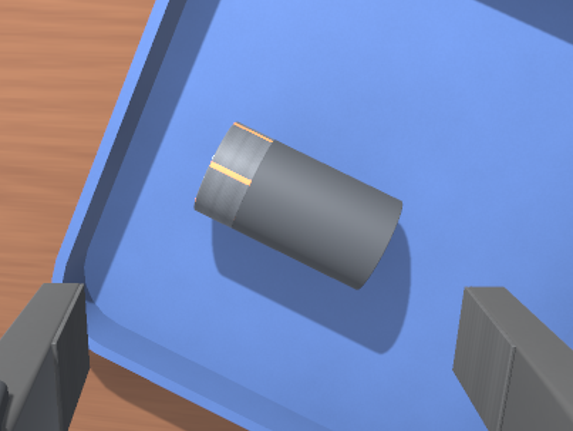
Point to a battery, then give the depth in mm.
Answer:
[297, 205], 212 mm

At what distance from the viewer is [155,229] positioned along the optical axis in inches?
9.92

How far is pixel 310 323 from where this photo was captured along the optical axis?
0.25 metres

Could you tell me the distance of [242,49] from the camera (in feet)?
0.77

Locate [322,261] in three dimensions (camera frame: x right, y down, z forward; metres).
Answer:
(0.011, 0.015, 0.218)

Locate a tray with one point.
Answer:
(417, 103)

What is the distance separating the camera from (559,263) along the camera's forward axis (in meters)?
0.24

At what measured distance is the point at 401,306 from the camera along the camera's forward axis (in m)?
0.25

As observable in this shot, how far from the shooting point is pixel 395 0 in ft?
0.75

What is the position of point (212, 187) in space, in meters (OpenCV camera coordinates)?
(-0.023, -0.009, 0.213)

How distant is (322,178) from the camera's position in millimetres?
216

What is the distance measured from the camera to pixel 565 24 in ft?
0.74
